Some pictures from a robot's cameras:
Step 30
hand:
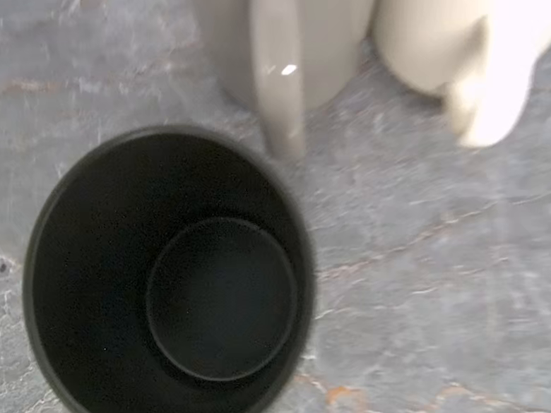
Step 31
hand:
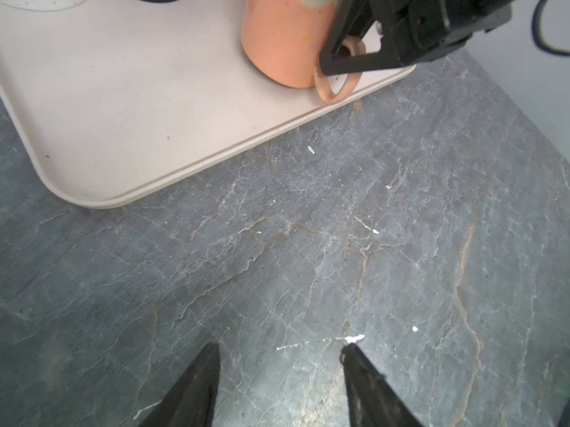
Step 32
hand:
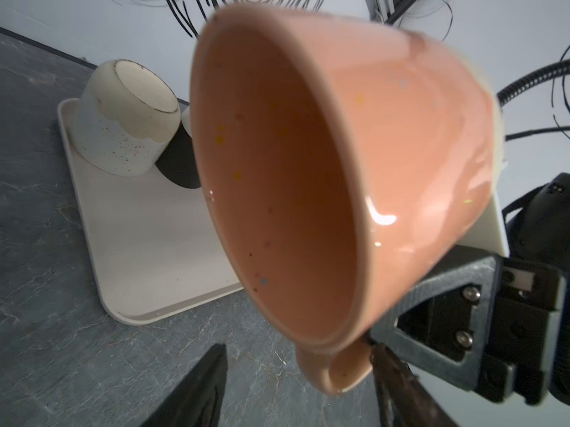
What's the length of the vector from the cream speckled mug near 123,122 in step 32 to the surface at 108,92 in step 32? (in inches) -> The actual distance between the cream speckled mug near 123,122 in step 32 and the surface at 108,92 in step 32 is close to 1.1 inches.
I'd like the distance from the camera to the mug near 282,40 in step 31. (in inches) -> The mug near 282,40 in step 31 lies at roughly 7.6 inches from the camera.
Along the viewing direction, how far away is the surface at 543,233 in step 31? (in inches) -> Along the camera's viewing axis, the surface at 543,233 in step 31 is 10.8 inches out.
